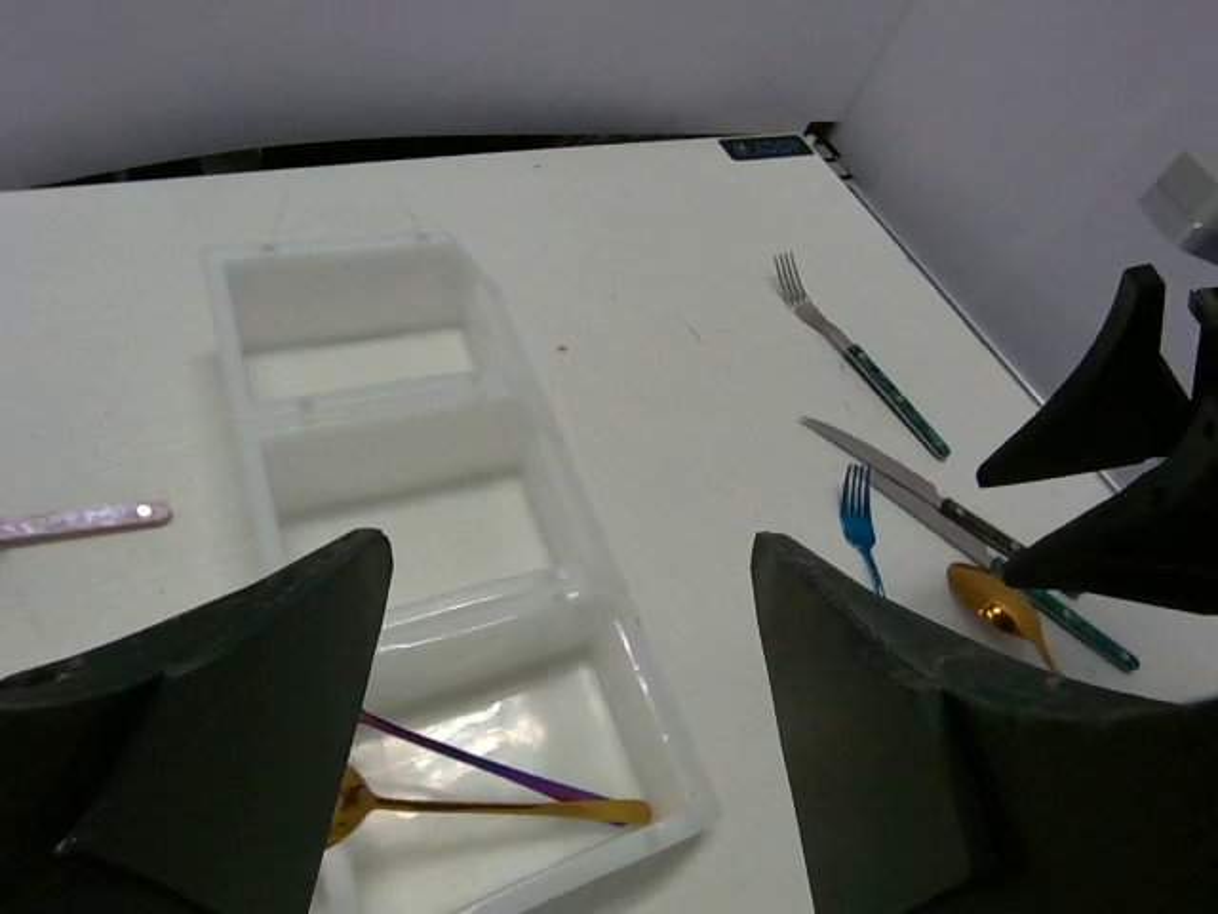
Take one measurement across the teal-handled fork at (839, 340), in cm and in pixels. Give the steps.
Real size ≈ 21.0 cm
Opposite edges: (775, 263), (931, 452)
Apparent size = sqrt((931 - 775)^2 + (452 - 263)^2) = 245 px
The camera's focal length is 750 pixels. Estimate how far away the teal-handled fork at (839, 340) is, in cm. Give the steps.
Depth = focal length * real size / apparent size = 750 * 21.0 / 245 = 64.3 cm
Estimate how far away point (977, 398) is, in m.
0.63
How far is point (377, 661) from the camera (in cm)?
32.1
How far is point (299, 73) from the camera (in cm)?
55.0
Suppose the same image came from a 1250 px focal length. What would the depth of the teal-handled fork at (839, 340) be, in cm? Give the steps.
Depth = focal length * real size / apparent size = 1250 * 21.0 / 245 = 107.1 cm
